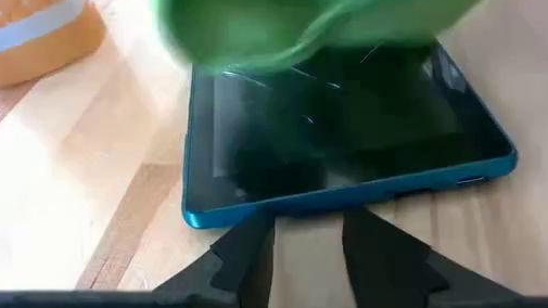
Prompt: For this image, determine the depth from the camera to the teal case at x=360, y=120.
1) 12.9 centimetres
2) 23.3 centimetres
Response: 1)

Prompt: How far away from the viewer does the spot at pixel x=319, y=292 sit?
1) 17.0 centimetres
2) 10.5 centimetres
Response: 2)

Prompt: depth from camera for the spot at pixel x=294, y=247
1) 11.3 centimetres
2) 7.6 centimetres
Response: 1)

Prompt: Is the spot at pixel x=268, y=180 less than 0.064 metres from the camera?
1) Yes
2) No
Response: 2)

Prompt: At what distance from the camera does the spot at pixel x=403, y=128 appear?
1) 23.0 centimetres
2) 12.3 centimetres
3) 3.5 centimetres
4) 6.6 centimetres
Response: 2)

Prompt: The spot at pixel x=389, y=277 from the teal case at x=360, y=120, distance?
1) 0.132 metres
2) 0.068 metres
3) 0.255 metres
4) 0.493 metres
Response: 2)

